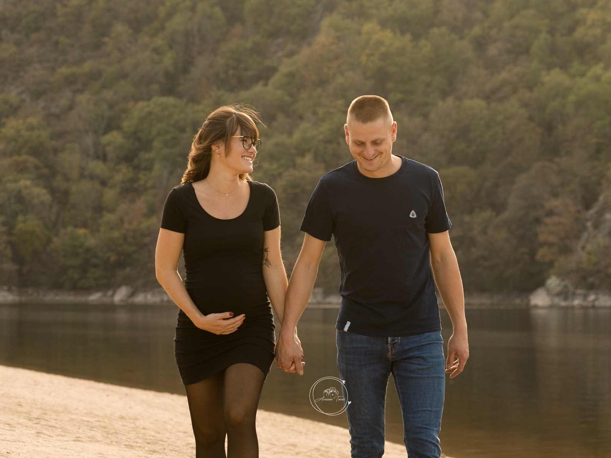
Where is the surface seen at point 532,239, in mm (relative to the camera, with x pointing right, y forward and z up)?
(20902, 76016, -1003)

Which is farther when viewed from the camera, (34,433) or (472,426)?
(472,426)

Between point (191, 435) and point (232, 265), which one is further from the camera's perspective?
point (191, 435)

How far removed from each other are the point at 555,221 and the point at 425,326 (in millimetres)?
71713

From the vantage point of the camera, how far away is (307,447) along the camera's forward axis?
10.7 meters

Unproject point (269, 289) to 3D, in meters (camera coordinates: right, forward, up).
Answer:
(-0.20, 4.51, -0.33)

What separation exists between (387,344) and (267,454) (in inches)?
231

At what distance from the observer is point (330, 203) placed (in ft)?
14.1

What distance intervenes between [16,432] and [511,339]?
28930 mm

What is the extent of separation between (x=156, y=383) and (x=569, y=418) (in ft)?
30.6

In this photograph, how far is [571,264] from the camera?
7059 cm

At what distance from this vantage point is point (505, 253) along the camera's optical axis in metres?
74.6

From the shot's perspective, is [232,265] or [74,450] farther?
[74,450]

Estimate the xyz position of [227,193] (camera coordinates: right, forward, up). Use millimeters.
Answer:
(-423, 4483, 194)

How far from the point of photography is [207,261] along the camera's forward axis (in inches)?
171

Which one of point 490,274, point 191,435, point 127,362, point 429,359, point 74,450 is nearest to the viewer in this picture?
point 429,359

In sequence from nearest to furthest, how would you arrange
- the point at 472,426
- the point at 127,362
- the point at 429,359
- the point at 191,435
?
1. the point at 429,359
2. the point at 191,435
3. the point at 472,426
4. the point at 127,362

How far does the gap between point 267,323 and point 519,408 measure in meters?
13.4

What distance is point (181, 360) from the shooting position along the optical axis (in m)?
4.44

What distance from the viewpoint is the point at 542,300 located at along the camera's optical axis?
72.1m

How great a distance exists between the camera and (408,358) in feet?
13.8

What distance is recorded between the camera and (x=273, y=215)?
4.57 meters

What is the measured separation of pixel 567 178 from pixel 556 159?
2.28 metres
